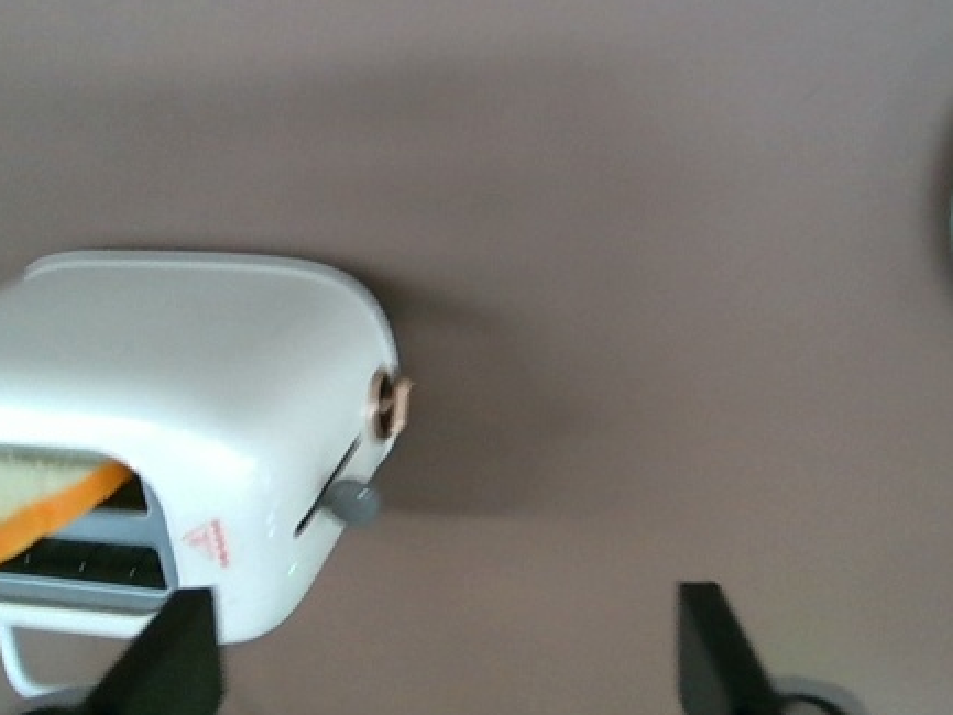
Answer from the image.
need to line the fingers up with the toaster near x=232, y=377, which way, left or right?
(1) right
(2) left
(2) left
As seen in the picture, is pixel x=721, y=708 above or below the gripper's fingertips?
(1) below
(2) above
(1) below
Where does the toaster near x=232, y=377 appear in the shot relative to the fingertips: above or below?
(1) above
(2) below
(1) above
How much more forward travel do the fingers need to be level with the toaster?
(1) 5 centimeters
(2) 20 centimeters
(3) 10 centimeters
(2) 20 centimeters
